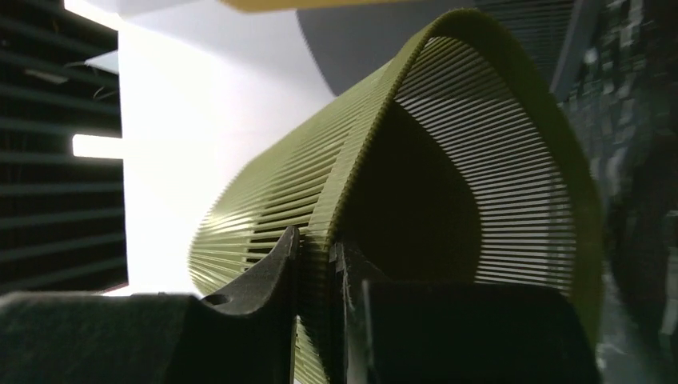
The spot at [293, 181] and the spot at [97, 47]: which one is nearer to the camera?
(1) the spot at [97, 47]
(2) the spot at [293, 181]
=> (2)
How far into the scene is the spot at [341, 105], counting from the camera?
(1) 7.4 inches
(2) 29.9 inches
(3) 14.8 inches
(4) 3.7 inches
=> (1)
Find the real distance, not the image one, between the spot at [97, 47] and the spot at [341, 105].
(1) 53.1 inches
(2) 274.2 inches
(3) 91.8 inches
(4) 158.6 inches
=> (3)
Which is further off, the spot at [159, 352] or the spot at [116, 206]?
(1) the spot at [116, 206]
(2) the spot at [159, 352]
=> (1)
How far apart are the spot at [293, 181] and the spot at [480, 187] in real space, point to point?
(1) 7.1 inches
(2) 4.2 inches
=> (1)
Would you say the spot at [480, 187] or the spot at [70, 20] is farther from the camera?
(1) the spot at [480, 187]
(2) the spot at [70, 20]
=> (2)
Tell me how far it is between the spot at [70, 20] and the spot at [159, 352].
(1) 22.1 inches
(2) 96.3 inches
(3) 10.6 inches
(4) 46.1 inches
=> (2)
